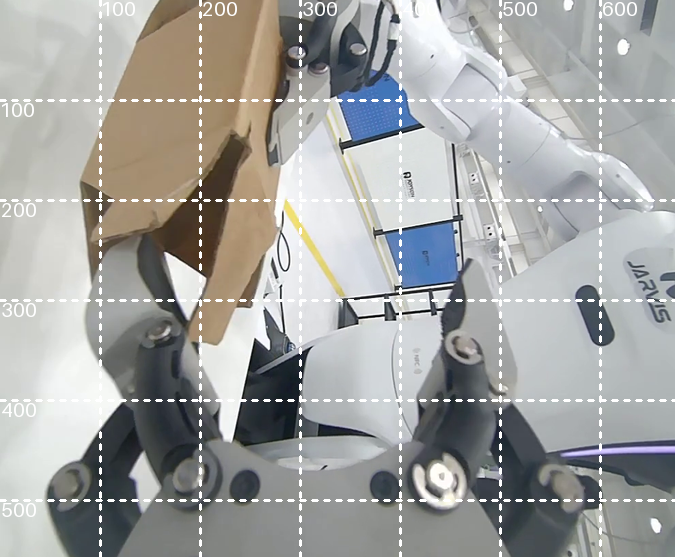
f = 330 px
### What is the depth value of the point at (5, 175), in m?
0.176

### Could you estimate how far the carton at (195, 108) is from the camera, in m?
0.099

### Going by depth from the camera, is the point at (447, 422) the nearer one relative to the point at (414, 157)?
Yes

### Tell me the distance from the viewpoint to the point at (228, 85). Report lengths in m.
0.096

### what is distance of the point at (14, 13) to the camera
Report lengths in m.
0.178

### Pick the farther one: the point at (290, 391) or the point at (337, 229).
point at (337, 229)

